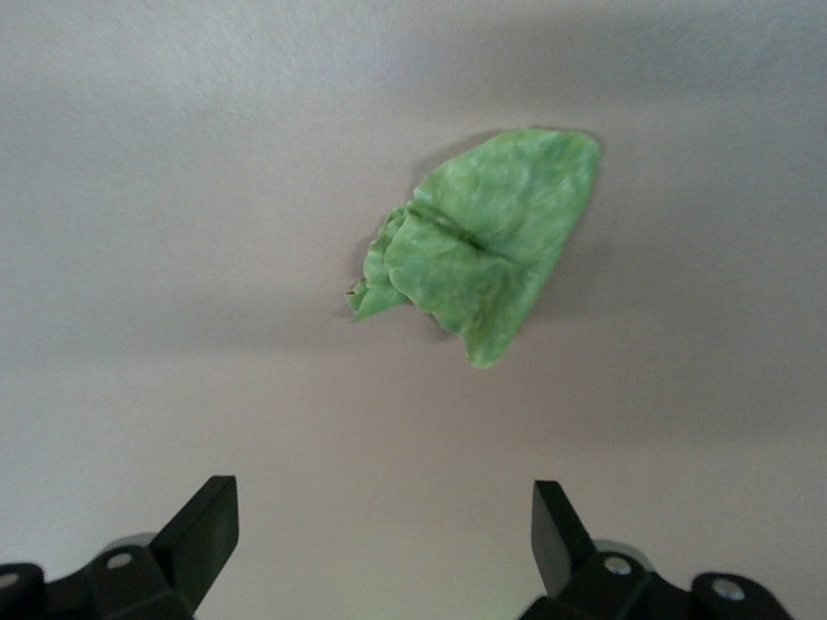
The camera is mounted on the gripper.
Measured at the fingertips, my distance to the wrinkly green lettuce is 124mm.
